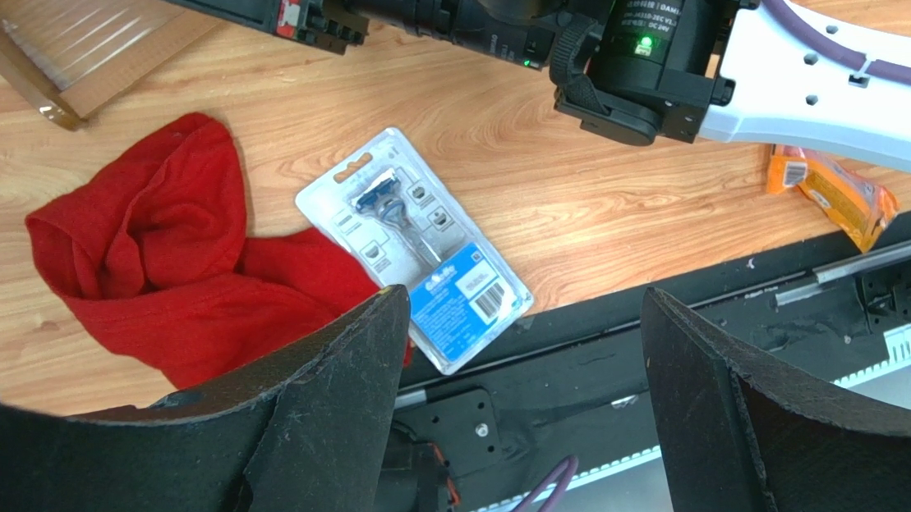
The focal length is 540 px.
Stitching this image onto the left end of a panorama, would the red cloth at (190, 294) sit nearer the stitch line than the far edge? no
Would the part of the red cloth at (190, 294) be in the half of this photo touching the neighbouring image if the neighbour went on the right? no
